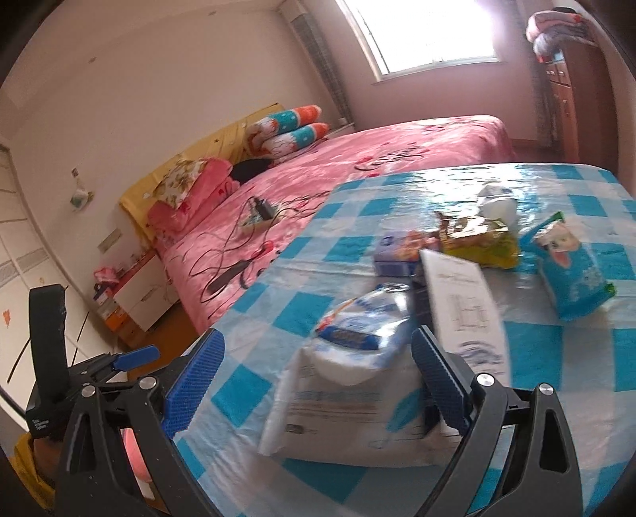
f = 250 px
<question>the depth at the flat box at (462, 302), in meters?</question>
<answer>0.135 m</answer>
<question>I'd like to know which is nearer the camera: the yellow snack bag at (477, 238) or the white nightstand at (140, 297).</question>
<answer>The yellow snack bag</answer>
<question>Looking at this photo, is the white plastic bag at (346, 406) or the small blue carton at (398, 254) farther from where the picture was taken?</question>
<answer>The small blue carton</answer>
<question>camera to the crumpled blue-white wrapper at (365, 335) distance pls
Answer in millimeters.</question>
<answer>148 mm</answer>
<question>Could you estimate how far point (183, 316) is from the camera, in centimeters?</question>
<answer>158.5 cm</answer>
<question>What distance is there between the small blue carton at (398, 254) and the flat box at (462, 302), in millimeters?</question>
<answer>103 mm</answer>
